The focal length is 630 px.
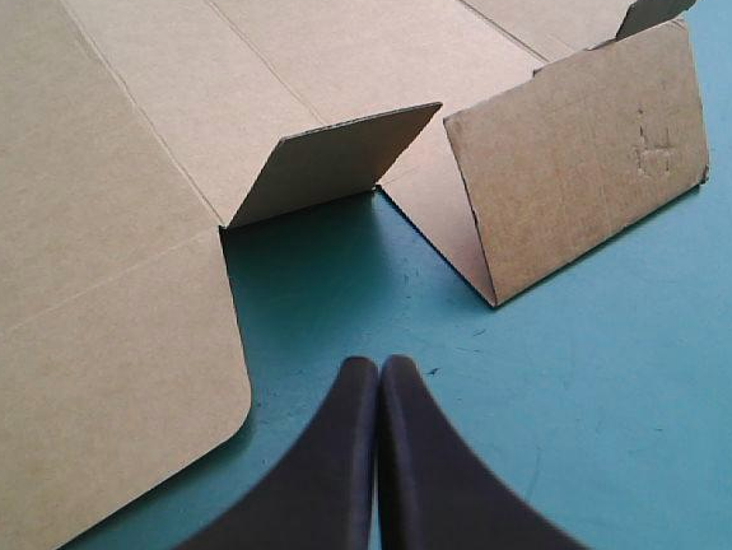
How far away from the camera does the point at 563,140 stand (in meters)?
0.318

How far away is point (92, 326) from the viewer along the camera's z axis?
0.953 ft

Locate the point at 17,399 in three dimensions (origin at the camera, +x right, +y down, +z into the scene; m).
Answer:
(-0.144, 0.051, 0.267)

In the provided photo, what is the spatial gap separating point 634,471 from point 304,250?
0.184 metres

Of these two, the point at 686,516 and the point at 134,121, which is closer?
the point at 686,516

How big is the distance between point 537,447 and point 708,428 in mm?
81

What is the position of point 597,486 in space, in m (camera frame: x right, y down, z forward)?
(0.096, 0.087, 0.268)

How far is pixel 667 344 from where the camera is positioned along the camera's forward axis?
1.029ft

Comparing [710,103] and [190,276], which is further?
[710,103]

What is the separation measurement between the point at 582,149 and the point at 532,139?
34 millimetres

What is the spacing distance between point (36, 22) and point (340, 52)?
209 mm

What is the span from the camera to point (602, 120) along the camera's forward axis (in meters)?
0.329

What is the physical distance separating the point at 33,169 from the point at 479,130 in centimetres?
24.0

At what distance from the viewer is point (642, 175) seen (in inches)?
13.82

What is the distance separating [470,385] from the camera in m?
0.292

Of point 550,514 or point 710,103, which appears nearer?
point 550,514

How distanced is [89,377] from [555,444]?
7.98 inches

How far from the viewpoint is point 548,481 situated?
0.880 ft

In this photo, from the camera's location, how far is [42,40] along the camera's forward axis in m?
0.415

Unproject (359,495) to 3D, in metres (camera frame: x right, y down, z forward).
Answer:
(-0.001, 0.026, 0.076)

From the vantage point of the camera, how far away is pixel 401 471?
8.2 cm
